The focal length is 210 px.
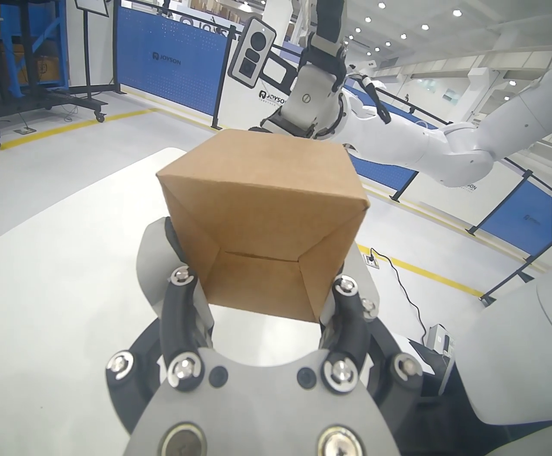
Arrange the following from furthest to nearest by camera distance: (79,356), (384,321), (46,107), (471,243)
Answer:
(471,243) > (46,107) > (384,321) > (79,356)

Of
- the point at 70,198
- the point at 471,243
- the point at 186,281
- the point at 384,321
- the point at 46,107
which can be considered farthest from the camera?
the point at 471,243

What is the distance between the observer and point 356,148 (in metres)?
0.336

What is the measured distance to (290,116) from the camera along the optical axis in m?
0.225

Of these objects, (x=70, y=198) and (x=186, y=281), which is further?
(x=70, y=198)

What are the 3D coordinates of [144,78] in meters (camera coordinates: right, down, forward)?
(-1.637, -2.106, 2.701)

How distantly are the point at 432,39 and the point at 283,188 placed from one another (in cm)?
690.6

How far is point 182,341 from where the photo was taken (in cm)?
6.8

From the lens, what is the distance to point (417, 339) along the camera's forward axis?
120.4cm

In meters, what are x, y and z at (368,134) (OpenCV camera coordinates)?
(0.164, -0.152, 0.316)

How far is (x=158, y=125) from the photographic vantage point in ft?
7.691

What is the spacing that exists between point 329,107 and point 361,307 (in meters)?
0.227

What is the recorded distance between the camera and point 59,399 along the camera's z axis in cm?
16.7

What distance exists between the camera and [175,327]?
71mm

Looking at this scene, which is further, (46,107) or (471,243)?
(471,243)

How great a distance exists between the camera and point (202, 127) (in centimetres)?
280.7

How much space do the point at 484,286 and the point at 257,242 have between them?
116.82 inches

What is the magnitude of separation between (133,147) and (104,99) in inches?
56.58

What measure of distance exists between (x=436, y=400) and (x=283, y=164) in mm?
829

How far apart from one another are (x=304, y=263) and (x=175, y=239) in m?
0.065

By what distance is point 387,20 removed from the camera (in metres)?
4.187

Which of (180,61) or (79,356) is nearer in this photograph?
(79,356)

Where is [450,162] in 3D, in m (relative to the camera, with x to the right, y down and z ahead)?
(0.325, -0.120, 0.341)
